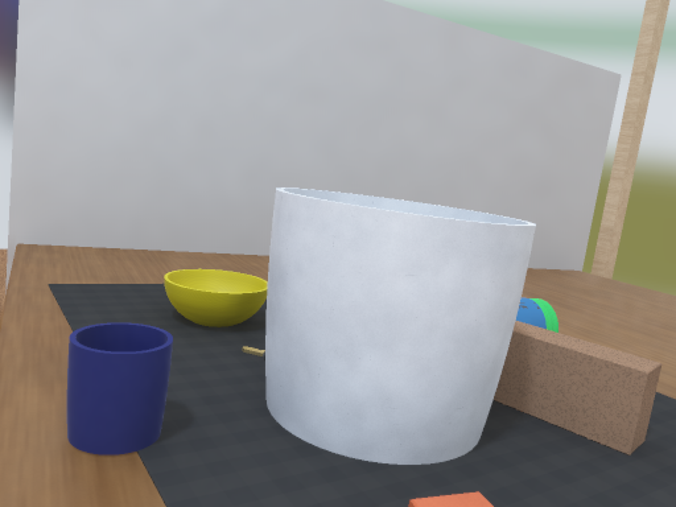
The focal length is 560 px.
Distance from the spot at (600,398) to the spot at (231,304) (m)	0.290
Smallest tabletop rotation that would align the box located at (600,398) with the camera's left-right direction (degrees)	43
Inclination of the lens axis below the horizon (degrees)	8
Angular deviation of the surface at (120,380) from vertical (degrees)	1
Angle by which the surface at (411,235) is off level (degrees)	90
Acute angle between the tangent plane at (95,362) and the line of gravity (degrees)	0
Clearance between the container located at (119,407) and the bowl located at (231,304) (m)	0.154
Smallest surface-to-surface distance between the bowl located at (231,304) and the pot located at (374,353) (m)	0.083
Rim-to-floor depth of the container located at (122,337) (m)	0.048
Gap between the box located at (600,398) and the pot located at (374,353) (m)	0.016
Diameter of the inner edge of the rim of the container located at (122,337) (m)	0.045
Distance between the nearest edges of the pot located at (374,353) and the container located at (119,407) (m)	0.058
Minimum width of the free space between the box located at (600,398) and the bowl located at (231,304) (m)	0.162
